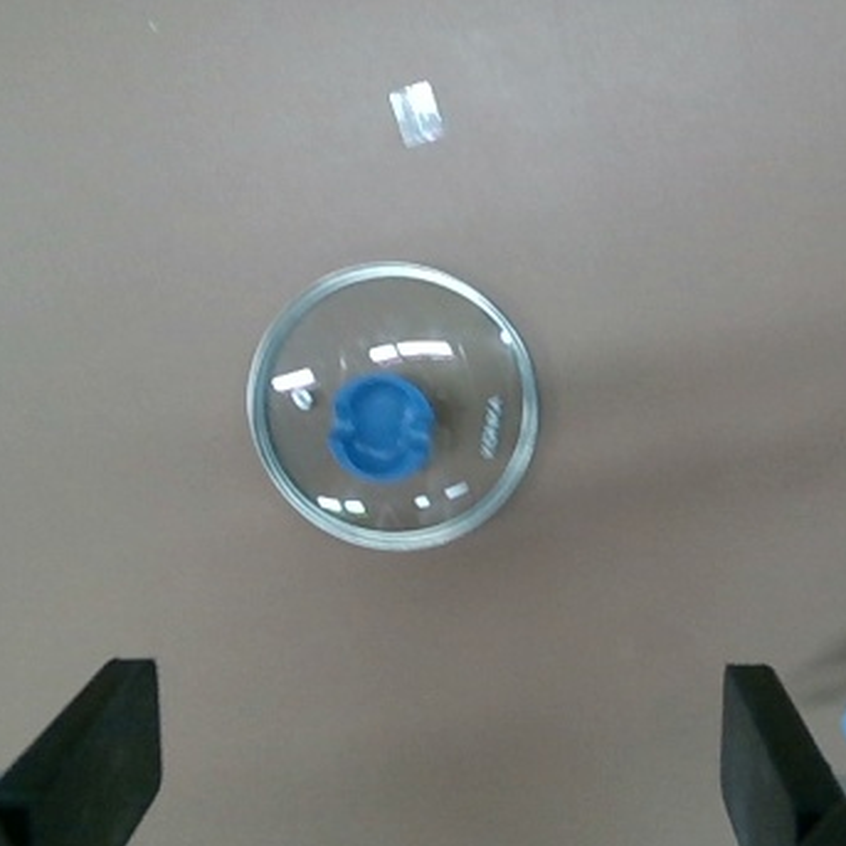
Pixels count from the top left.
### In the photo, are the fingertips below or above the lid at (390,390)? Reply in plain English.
The fingertips appear below the lid at (390,390) in the photo.

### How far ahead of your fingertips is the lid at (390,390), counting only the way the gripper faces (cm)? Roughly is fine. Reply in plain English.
The gripper's remaining advance to be level with the lid at (390,390) is 36 cm.

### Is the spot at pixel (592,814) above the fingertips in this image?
No.

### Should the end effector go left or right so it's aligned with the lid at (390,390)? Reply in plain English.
To bring the tool in line with the lid at (390,390), nudge it left.

